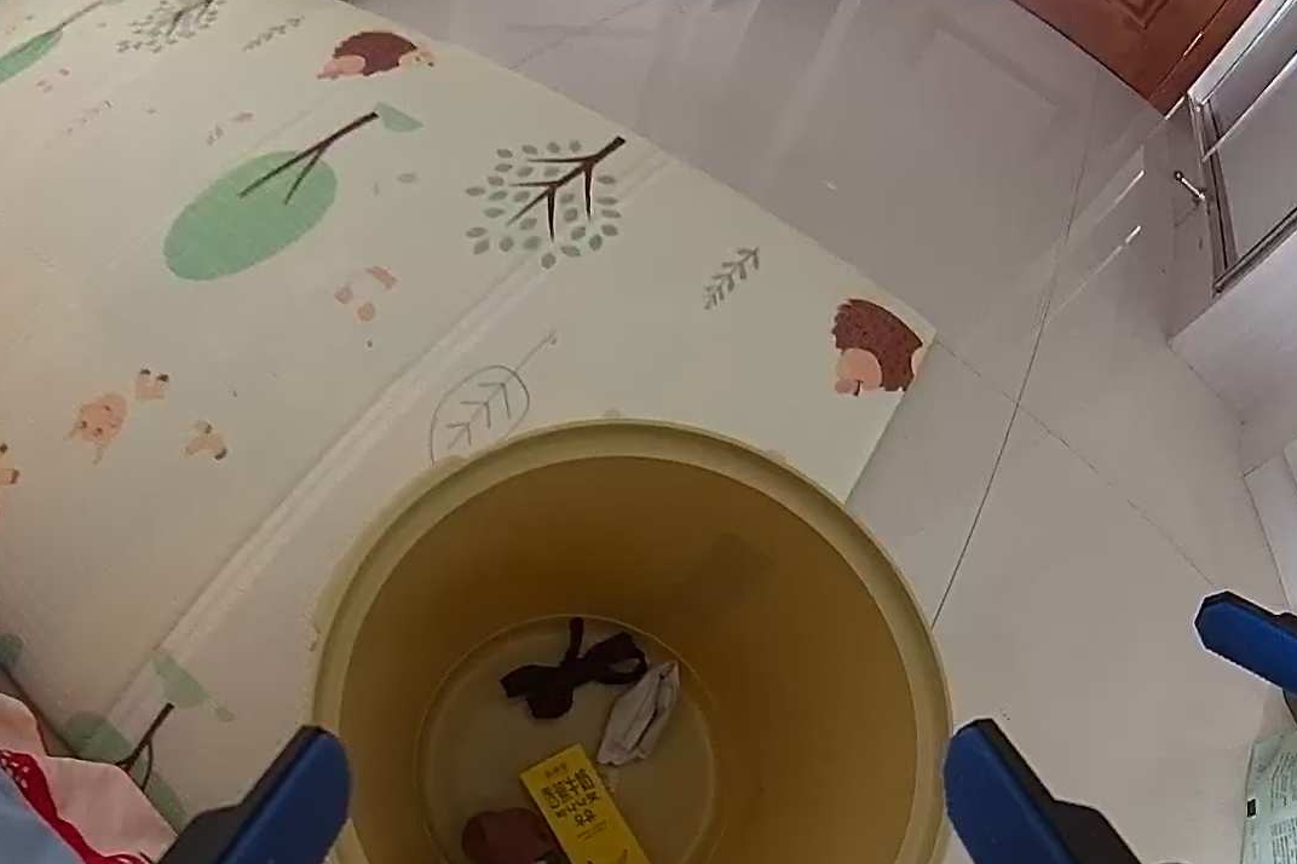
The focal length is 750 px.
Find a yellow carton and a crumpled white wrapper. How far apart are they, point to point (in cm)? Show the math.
Yellow carton: at (591, 828), depth: about 48.1 cm
Crumpled white wrapper: at (641, 725), depth: about 52.8 cm
Difference in the image plane: about 7.1 cm
Depth difference = 52.8 - 48.1 = 4.7 cm
Distance = sqrt(difference in the image plane^2 + depth difference^2) = sqrt(7.1^2 + 4.7^2) = 8.5 cm
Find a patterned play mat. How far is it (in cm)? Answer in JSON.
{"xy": [258, 223], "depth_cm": 65.6}
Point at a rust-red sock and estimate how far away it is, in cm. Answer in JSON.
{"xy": [512, 846], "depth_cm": 46.3}
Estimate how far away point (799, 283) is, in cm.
78.0
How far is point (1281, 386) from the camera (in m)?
0.866
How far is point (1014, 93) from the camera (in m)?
1.198
